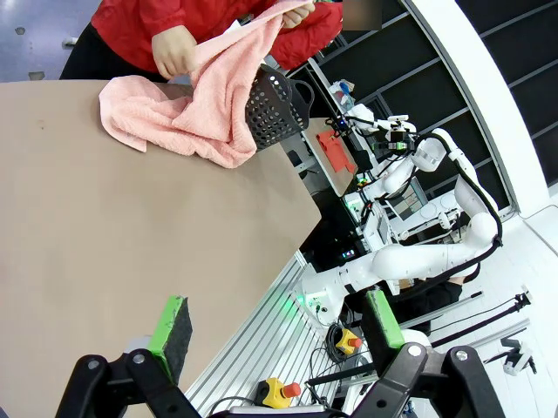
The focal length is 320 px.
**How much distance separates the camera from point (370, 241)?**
~2.12 metres

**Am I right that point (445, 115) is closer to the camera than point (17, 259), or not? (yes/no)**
no

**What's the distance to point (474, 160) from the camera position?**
~4.22 metres

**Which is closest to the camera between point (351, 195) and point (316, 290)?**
point (316, 290)

